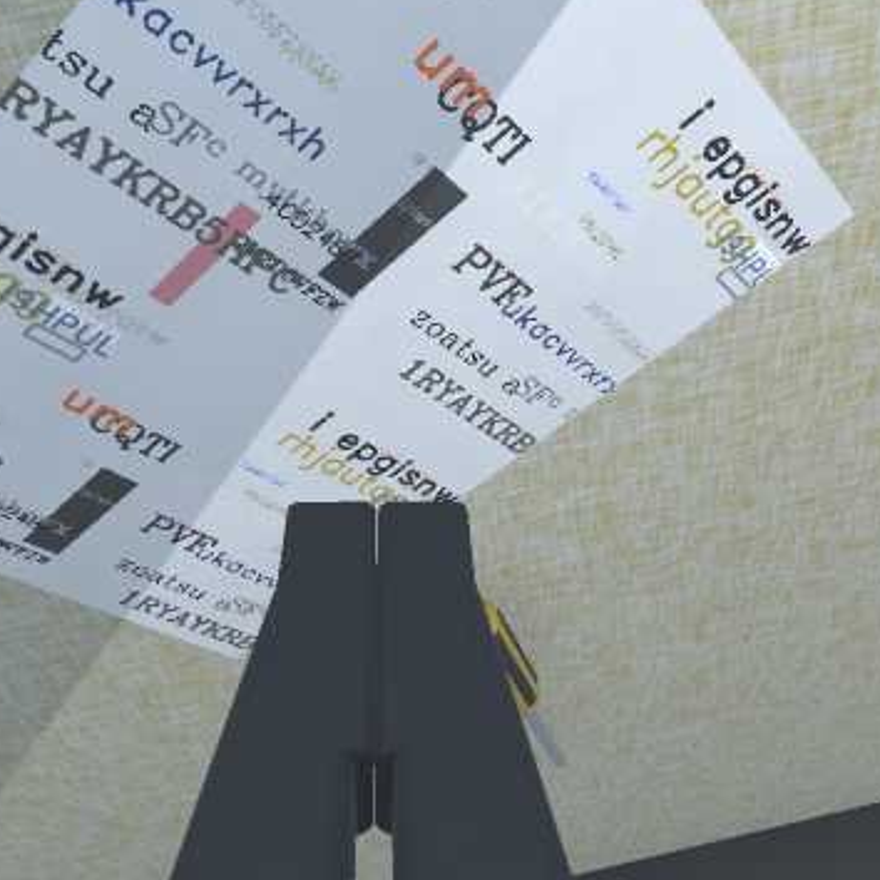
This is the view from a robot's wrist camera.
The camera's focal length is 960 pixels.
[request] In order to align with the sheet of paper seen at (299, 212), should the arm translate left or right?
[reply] left
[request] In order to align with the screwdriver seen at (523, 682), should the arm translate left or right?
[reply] right
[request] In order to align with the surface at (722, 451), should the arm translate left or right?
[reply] right
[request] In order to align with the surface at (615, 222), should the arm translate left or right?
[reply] right
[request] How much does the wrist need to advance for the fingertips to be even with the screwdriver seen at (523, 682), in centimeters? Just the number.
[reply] 21.7
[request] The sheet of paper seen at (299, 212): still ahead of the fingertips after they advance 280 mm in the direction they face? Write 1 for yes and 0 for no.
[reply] 0
